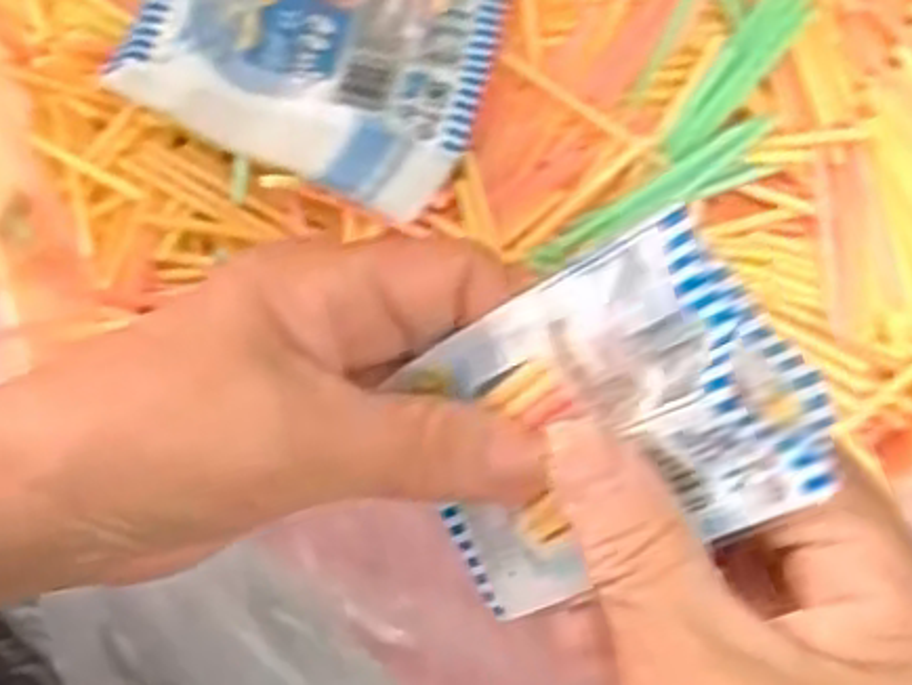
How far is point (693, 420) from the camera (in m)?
0.236
